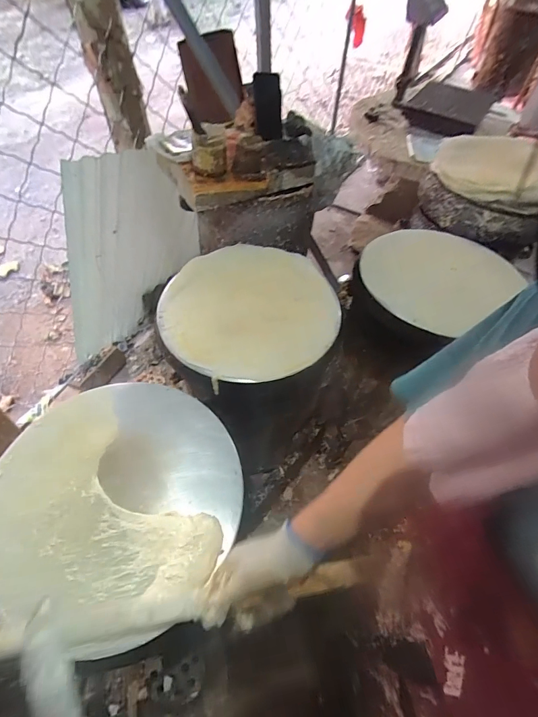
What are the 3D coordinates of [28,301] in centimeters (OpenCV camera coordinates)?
(-133.6, -32.0, 202.0)

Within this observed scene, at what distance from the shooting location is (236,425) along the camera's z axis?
0.873 metres

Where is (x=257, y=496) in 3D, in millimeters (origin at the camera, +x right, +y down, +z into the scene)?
(-36, 389, 1088)

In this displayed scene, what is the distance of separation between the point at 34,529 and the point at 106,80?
1510mm

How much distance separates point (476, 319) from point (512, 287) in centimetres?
9.0

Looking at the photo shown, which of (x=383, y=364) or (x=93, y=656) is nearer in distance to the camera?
(x=93, y=656)

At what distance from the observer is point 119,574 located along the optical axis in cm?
50.6

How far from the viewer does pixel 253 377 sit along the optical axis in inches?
28.24

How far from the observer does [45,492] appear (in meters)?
0.558

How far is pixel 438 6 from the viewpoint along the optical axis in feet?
4.775

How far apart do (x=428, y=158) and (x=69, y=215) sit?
127.4cm

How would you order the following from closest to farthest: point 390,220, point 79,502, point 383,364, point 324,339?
point 79,502, point 324,339, point 383,364, point 390,220

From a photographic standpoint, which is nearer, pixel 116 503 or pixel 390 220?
pixel 116 503

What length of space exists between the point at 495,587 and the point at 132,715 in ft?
1.921

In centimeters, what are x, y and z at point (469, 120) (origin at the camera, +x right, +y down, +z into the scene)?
(84.5, -101.3, 161.7)

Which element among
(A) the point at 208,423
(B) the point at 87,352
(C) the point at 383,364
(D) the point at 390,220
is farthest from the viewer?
(D) the point at 390,220

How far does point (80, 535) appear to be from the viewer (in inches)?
20.70

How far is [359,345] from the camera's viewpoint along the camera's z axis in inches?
39.78

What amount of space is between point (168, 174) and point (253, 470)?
88.7 centimetres

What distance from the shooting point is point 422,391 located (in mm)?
418

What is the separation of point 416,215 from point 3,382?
185.7 cm

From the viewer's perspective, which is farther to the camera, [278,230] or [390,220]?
[390,220]

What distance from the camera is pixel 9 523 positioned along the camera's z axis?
53.1cm
